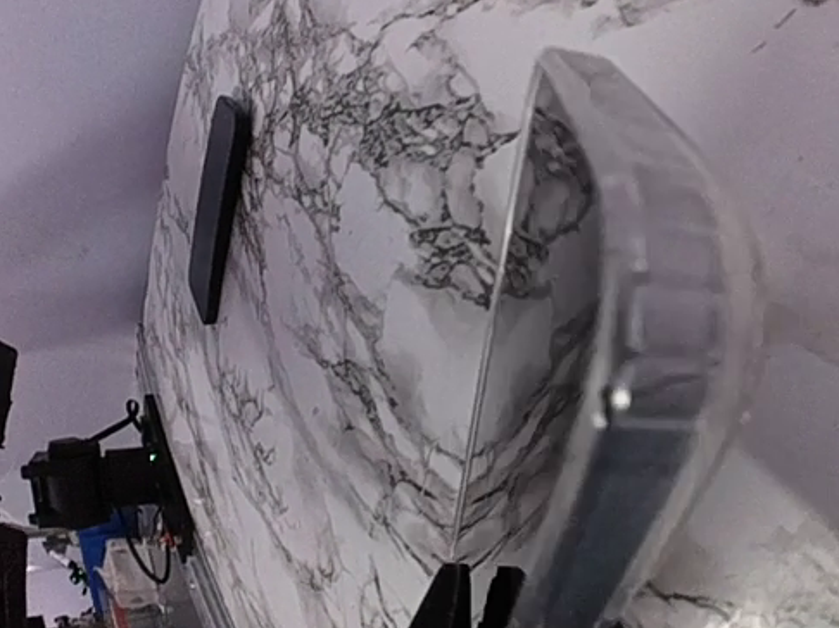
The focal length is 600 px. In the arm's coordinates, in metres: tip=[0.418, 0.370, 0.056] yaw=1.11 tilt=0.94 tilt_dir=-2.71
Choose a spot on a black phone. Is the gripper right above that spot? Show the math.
Black phone: pixel (228, 142)
Where the gripper would land: (657, 527)
Offset right in the picture ≈ -0.277 m
Offset up in the picture ≈ 0.160 m
Picture right, in the arm's axes = (cos(yaw), sin(yaw)) = (cos(1.11), sin(1.11)) = (0.445, 0.896)
Picture up, in the arm's axes = (-sin(yaw), cos(yaw)) = (-0.896, 0.445)
Move = offset right × picture right + offset up × picture up = -0.277 × (0.445, 0.896) + 0.160 × (-0.896, 0.445) = (-0.267, -0.177) m
New position = tip + move = (0.418, 0.370) + (-0.267, -0.177) = (0.151, 0.193) m
Distance to move = √((-0.267)² + (-0.177)²) = 0.320 m
Lined up (within 0.02 m)? 0.320 ≥ 0.02, so no
